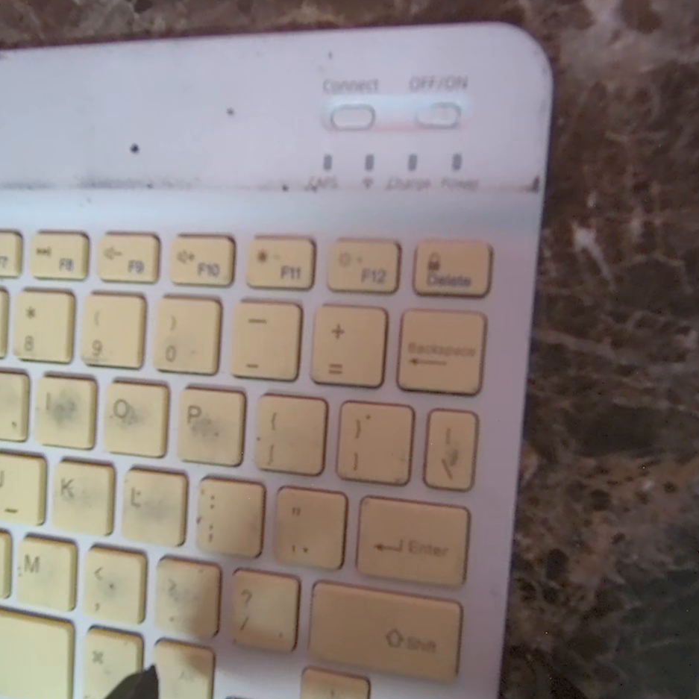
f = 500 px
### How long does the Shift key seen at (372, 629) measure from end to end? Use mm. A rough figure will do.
29

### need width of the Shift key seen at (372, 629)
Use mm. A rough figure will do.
15

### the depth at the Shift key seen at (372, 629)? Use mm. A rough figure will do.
98

